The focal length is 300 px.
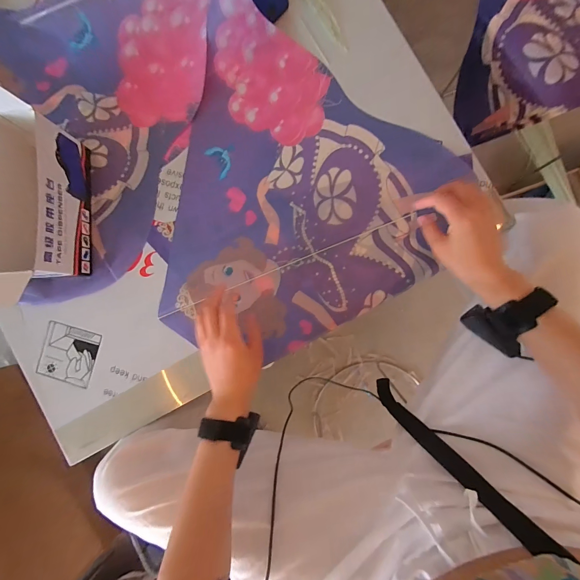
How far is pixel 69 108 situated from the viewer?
48.3cm

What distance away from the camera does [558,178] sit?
782 mm

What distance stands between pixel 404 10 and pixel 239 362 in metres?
1.26

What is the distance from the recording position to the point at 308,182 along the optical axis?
1.503 feet

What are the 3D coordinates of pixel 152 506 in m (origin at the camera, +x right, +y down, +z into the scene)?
(-0.180, 0.283, 0.388)

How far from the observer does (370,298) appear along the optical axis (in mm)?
445

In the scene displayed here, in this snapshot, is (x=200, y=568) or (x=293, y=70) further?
(x=293, y=70)

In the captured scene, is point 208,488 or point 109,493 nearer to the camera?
point 208,488

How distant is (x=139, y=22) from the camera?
0.45m

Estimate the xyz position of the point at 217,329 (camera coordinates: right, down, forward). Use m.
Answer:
(-0.091, 0.050, 0.374)

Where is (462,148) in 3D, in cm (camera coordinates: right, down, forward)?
(25.9, -21.3, 44.5)

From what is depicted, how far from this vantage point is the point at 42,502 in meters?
0.70

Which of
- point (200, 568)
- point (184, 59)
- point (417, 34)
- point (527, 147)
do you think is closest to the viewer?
point (200, 568)

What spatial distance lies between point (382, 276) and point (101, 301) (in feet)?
1.45

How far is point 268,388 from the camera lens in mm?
870

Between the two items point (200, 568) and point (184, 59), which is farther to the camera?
point (184, 59)

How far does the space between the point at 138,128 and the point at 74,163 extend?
0.11 m

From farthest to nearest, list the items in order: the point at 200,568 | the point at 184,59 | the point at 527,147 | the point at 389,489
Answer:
the point at 527,147
the point at 184,59
the point at 389,489
the point at 200,568

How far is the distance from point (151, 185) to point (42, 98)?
230 mm

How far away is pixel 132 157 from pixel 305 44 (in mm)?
328

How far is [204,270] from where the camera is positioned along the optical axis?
1.517ft

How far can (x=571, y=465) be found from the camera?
33.8 centimetres

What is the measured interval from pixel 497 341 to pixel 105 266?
1.877 feet
